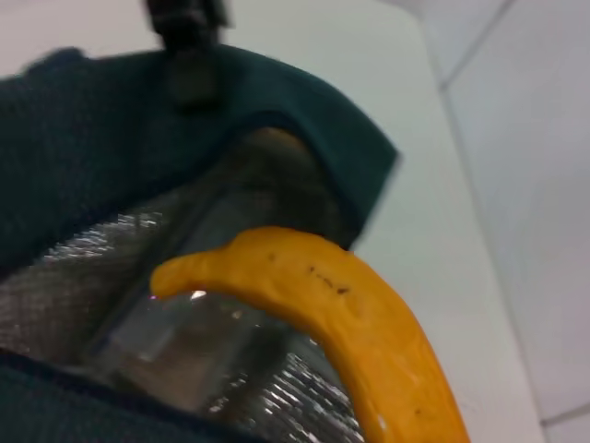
(1) Work out how far point 449,362 is from the camera's viewpoint. (in centimeters)
Solution: Around 47.3 centimeters.
(2) Need to know if point 382,259 is further from the camera than point 476,36.
Solution: No.
(3) Farther one, point 429,150 or point 561,307?
Solution: Point 429,150.
(4) Which is nearer to us in this shot, point 343,85 or point 442,364?
Solution: Point 442,364.
